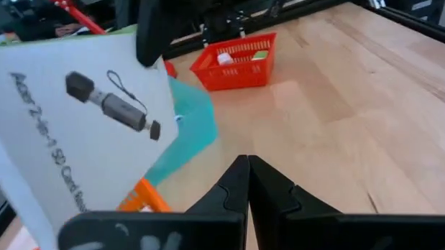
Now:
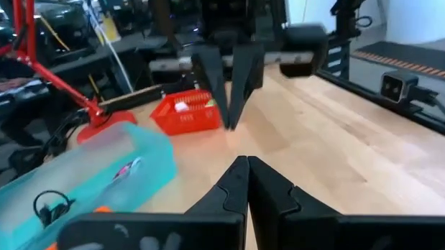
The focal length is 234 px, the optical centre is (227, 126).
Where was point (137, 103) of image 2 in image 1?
[178, 53]
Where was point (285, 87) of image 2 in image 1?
[353, 37]
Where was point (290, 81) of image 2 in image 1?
[360, 30]
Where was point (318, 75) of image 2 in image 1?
[400, 22]
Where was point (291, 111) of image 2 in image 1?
[359, 70]
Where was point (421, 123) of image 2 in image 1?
out of view
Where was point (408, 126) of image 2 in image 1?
out of view
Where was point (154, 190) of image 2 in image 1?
[192, 153]
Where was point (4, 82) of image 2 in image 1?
[60, 27]
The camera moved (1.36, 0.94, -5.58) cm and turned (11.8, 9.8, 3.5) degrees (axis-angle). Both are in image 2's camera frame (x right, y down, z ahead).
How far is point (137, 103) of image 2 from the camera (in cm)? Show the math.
Match in image 1: (178, 53)
Lens distortion: small
Corrected for the turn = (178, 53) rotated by (-11.8, -9.8, -3.5) degrees = (134, 105)
Disparity in x = 134 - 137 = -3 px, too small to triangulate
Depth by eye ≈ 73.8 cm
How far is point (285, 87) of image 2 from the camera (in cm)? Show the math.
Match in image 1: (353, 37)
Lens distortion: small
Corrected for the turn = (353, 37) rotated by (-11.8, -9.8, -3.5) degrees = (297, 88)
Disparity in x = 297 - 285 = 12 px
Pixels from centre = 297 - 227 = 70 px
Depth = (focal length · move right - pixels from centre · move ahead) / disparity = (234 · 1.36 - 70 · (-5.58)) / 12 = (318.24 - (-390.6)) / 12 = 708.84 / 12 = 59.1 cm
